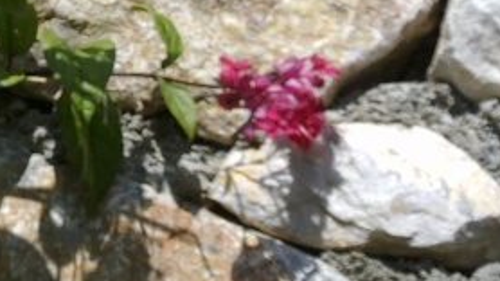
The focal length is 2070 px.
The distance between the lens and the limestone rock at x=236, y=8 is 4.1 feet.
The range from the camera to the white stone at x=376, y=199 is 3.8 feet.
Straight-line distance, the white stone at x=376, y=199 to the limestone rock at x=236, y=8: 0.5 feet.
